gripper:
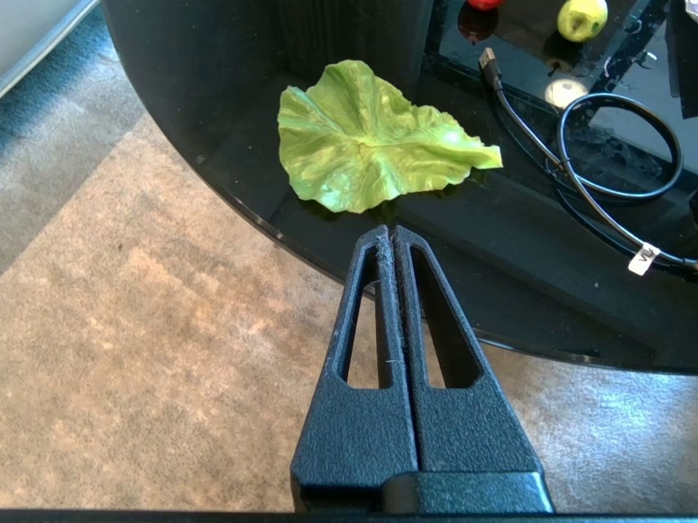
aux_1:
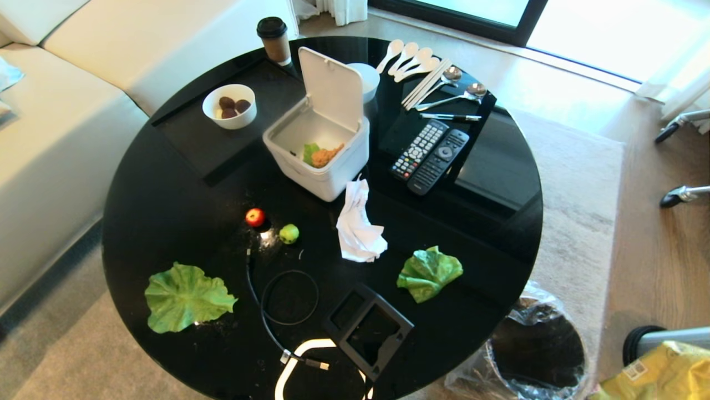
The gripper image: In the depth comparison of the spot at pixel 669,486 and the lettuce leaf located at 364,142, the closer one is the lettuce leaf located at 364,142.
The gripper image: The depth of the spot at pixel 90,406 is 28.2in.
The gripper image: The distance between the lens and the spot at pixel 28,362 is 29.3in.
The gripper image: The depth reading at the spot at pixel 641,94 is 14.4in.
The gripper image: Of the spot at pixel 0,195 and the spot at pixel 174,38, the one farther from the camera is the spot at pixel 0,195.
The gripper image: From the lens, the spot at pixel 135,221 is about 32.3in away.
